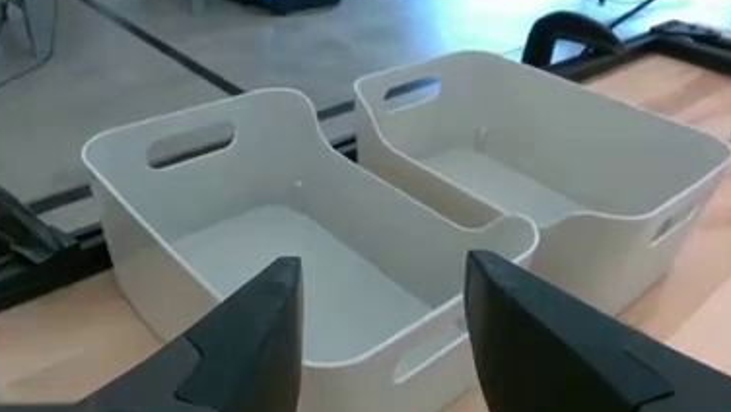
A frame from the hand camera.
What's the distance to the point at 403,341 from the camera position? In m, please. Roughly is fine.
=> 0.22
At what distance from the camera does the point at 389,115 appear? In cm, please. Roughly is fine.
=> 43
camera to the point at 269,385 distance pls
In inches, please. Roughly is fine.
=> 3
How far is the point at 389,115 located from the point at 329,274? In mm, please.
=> 131
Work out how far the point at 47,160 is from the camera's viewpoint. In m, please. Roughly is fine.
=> 1.99
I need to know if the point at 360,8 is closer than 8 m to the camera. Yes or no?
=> Yes.
